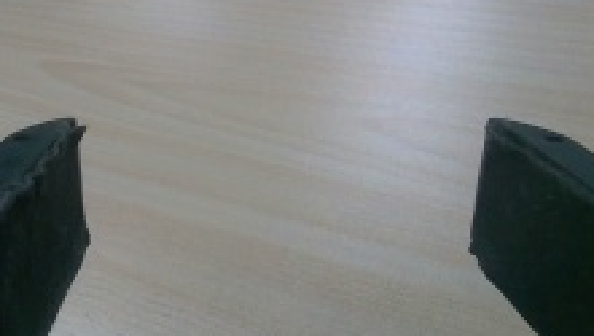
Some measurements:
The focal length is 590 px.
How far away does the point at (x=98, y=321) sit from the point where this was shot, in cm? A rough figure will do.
15 cm

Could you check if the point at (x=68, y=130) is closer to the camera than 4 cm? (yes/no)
no

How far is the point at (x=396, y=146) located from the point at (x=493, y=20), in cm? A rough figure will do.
10 cm

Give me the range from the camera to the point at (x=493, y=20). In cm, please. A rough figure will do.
27 cm

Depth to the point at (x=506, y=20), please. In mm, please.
267 mm

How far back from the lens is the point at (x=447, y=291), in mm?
161 mm

